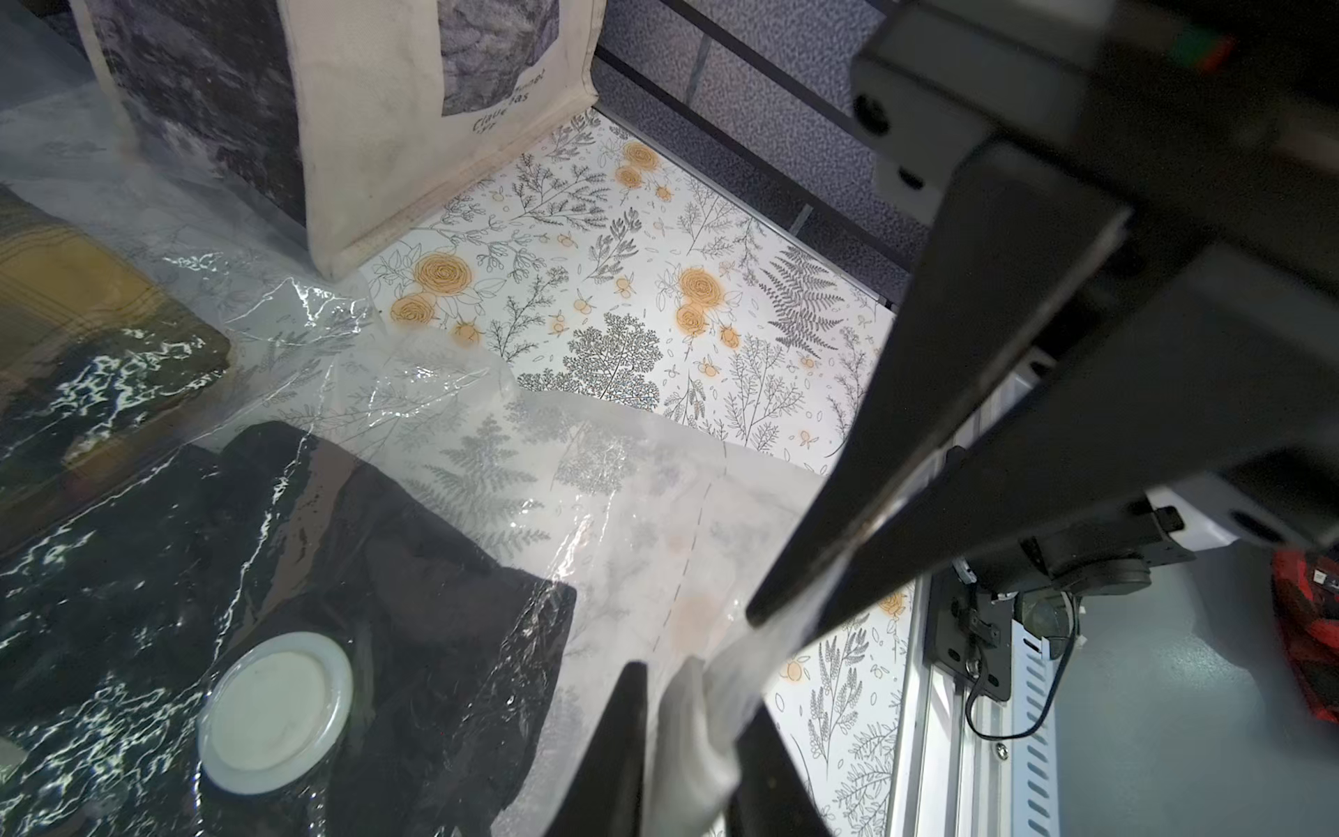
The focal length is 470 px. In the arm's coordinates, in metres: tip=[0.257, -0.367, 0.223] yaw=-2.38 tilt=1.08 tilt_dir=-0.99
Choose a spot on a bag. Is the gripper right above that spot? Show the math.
Bag: pixel (351, 106)
Spot straight below the gripper: (676, 680)
Error right in the image ≈ -0.169 m
Error up in the image ≈ 0.281 m
Image right, in the arm's axes = (cos(yaw), sin(yaw)) = (cos(-2.38), sin(-2.38)) = (-0.724, -0.690)
Image up, in the arm's axes = (-sin(yaw), cos(yaw)) = (0.690, -0.724)
Move = error right × image right + error up × image up = -0.169 × (-0.724, -0.690) + 0.281 × (0.690, -0.724) = (0.316, -0.087) m
Target = tip + move = (0.257, -0.367) + (0.316, -0.087) = (0.573, -0.454) m
Length of the move = √(0.316² + (-0.087)²) = 0.328 m
Lined up (within 0.02 m)? 0.328 ≥ 0.02, so no
